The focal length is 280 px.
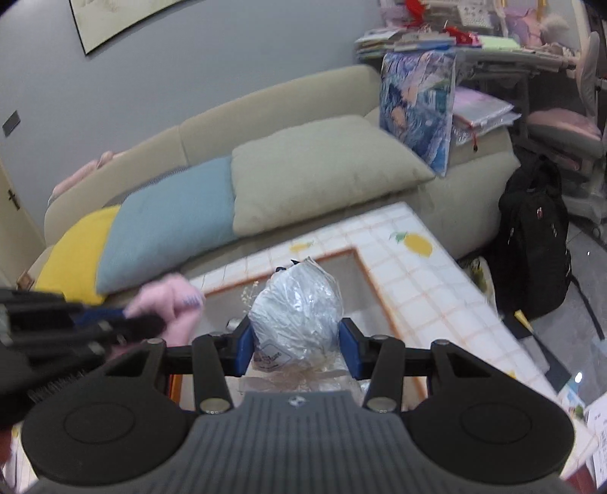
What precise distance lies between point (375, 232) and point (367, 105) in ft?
2.927

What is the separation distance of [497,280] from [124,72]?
173.4 centimetres

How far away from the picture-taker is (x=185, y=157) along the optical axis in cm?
111.5

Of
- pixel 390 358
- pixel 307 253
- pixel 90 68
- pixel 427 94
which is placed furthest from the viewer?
pixel 90 68

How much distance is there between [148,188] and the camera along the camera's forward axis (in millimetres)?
782

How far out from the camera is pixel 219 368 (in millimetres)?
73

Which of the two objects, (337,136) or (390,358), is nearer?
(390,358)

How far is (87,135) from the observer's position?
107.6cm

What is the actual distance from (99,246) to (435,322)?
832 millimetres

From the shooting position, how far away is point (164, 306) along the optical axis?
162 millimetres

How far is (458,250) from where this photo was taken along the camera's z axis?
710mm

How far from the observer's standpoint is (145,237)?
60.0cm

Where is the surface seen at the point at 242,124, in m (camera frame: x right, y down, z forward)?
(-0.250, -0.560, 1.107)

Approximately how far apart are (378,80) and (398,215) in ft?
3.018

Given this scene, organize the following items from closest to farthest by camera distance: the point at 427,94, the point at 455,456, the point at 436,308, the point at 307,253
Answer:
the point at 455,456 → the point at 436,308 → the point at 307,253 → the point at 427,94

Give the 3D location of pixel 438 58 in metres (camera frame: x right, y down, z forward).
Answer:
(0.333, -0.477, 0.503)

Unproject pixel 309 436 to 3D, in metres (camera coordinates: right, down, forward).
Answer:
(0.002, 0.034, 0.046)

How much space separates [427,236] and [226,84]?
1.169 m

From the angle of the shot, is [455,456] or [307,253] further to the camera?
[307,253]

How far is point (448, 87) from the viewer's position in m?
0.533

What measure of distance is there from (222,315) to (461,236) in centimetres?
64.5

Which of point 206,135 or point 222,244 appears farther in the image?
point 206,135

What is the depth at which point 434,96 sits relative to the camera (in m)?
0.564
